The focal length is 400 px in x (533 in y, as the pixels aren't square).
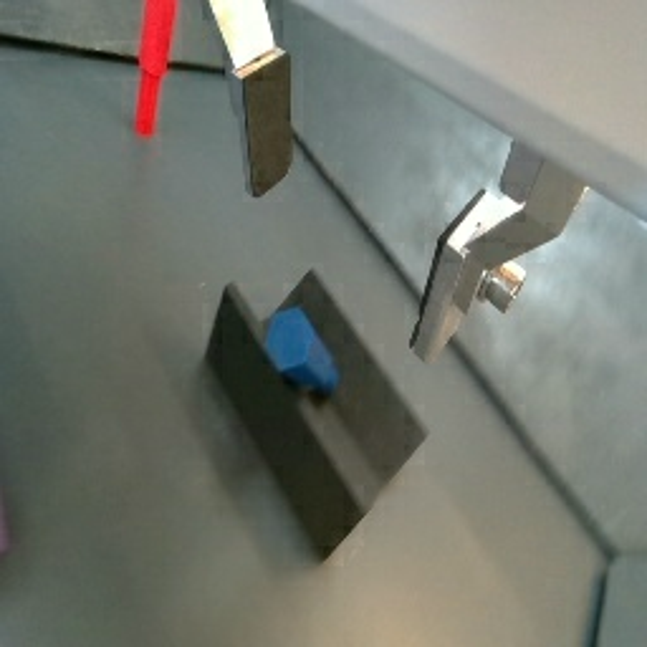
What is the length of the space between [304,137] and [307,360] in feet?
1.13

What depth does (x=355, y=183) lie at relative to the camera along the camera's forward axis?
44.5 centimetres

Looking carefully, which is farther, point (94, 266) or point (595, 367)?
point (595, 367)

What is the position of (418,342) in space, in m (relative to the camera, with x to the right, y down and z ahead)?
(0.033, 0.004, 0.128)

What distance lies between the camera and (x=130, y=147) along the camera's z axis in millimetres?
330

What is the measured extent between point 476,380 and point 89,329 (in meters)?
0.33

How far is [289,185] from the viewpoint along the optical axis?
1.357 feet

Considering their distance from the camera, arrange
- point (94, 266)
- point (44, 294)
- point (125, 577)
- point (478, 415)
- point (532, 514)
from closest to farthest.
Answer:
point (125, 577) → point (44, 294) → point (94, 266) → point (532, 514) → point (478, 415)

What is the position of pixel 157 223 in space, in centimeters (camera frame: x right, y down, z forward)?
(-11.9, -5.8, 29.8)

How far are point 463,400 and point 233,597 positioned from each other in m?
0.24

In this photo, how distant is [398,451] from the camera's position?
0.26 meters

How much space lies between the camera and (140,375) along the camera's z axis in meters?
0.23

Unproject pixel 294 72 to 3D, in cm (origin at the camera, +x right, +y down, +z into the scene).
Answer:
(-2.7, -23.7, 49.0)

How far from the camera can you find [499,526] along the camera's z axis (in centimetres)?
29.4

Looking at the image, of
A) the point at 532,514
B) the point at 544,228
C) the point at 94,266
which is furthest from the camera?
the point at 532,514

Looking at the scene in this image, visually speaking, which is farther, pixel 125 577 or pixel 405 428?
pixel 405 428

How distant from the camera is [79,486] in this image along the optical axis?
0.18 metres

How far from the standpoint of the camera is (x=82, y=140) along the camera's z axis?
12.15 inches

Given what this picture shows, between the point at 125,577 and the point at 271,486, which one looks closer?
the point at 125,577

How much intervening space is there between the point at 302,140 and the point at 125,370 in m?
0.32

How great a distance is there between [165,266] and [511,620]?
29.4cm

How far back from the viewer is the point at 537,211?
0.295 feet

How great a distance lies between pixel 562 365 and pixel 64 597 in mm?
394
